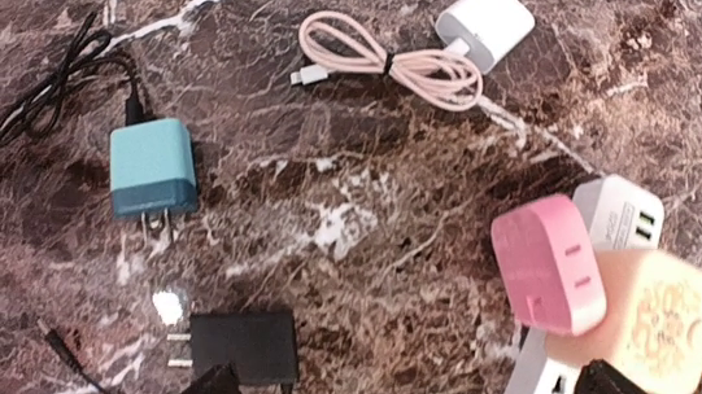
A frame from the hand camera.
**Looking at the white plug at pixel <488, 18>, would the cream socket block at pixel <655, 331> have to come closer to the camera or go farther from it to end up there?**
farther

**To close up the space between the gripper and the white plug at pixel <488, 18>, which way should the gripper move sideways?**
right

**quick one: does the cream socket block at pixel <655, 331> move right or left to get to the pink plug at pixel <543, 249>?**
left

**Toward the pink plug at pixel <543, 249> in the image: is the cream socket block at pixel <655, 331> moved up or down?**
up

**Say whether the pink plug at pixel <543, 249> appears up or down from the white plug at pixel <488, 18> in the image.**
down

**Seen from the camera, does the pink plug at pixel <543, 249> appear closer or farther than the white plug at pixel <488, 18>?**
closer

